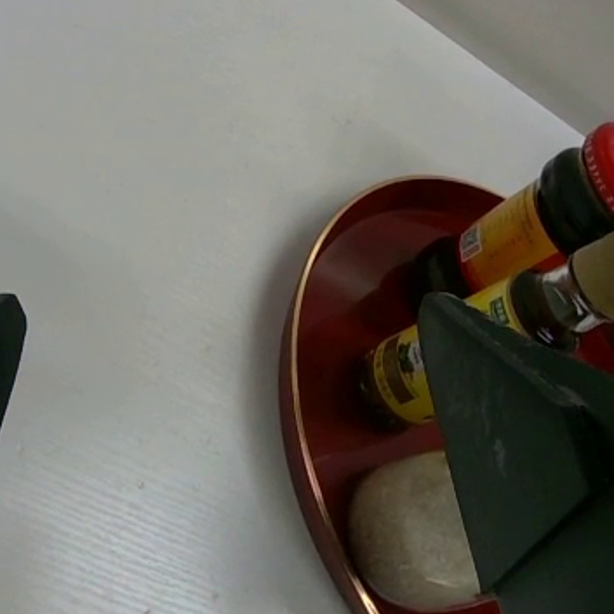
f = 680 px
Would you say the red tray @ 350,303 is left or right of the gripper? right
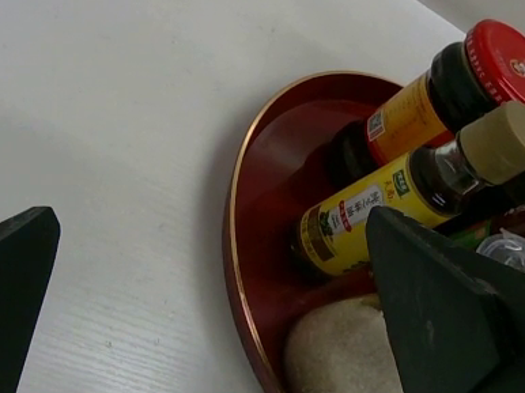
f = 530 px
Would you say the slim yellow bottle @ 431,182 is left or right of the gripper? right
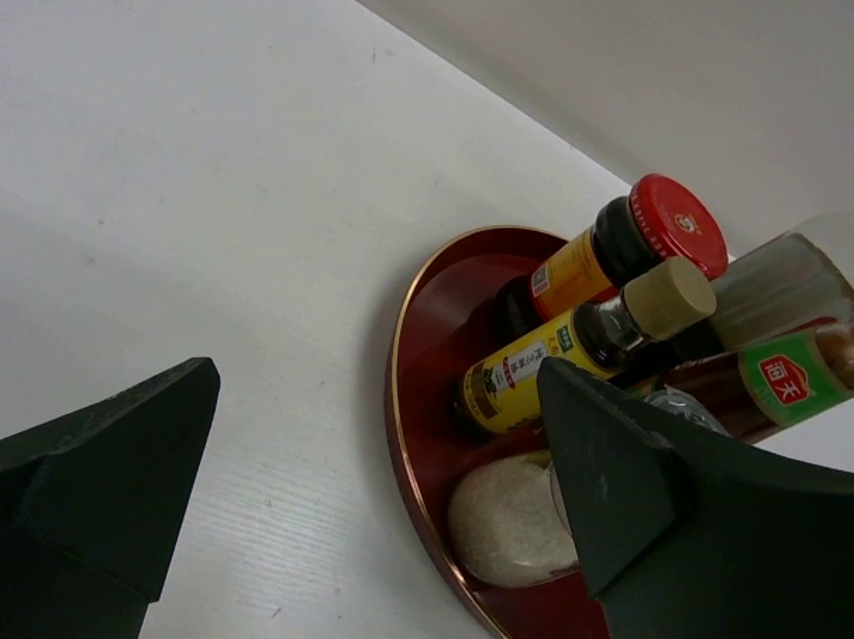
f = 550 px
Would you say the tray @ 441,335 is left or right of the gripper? right
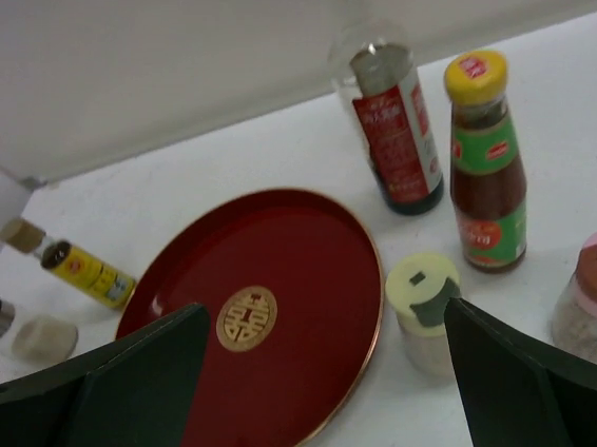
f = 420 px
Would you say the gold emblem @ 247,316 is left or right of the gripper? left
